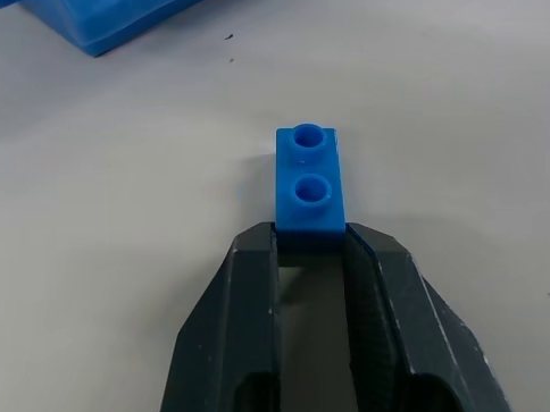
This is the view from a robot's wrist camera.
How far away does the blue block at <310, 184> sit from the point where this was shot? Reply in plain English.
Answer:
Depth: 0.098 m.
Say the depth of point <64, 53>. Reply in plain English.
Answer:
Around 0.167 m.
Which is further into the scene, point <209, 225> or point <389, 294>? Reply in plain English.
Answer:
My answer is point <209, 225>.
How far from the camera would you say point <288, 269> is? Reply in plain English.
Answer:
0.104 m from the camera.
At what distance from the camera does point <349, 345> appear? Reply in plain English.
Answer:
That's 0.090 m.
